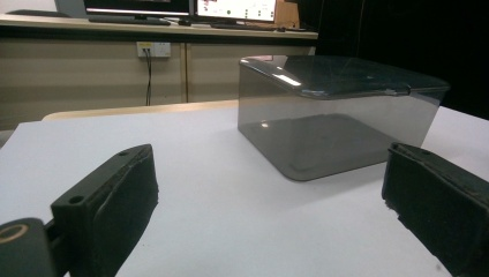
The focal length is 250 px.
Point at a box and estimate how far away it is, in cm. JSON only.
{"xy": [330, 106], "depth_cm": 23.6}
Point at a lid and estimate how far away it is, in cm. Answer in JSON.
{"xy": [323, 77], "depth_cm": 26.4}
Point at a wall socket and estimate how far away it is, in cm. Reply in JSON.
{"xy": [158, 49], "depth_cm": 133.3}
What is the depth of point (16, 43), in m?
1.110
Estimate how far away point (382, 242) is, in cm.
20.2
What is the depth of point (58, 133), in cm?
32.7
